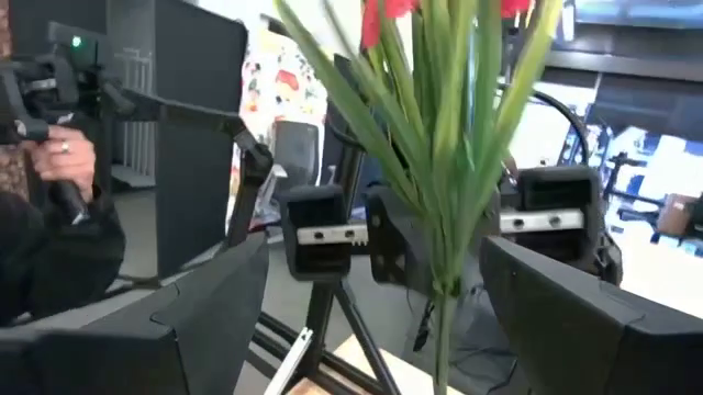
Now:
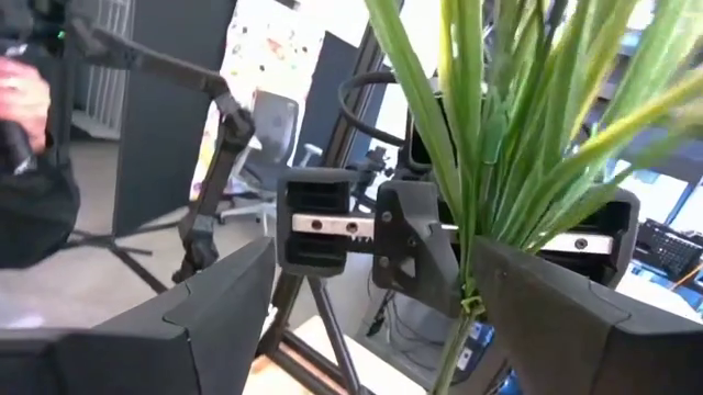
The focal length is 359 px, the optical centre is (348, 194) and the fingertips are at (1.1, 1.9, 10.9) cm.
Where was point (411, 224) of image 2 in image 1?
[395, 224]
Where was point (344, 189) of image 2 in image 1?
[339, 202]
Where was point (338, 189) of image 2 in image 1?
[335, 203]
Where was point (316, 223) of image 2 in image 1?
[318, 234]
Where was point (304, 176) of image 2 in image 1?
[302, 195]
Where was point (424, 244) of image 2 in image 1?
[405, 239]
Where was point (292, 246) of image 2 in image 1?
[300, 257]
